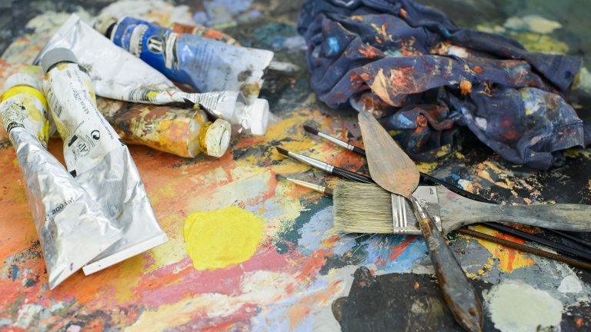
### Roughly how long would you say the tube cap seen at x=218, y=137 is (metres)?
0.025 m end to end.

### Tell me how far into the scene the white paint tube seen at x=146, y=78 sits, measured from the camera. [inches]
It's 15.0 in away.

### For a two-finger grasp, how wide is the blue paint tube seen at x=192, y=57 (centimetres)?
Just about 3.8 cm.

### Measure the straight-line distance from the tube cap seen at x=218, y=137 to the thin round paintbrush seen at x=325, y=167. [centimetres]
That's roughly 7.5 cm.

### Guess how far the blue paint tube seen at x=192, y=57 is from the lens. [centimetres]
Somewhere near 39.3 cm.

